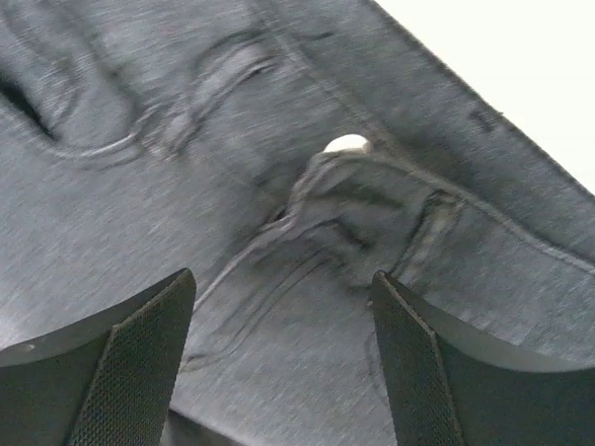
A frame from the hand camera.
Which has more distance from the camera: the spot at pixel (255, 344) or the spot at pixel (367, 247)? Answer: The spot at pixel (255, 344)
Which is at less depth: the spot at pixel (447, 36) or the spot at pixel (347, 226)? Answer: The spot at pixel (447, 36)
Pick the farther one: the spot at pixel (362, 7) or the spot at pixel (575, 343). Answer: The spot at pixel (575, 343)
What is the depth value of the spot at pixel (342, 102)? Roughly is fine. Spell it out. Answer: One hundred fifty millimetres
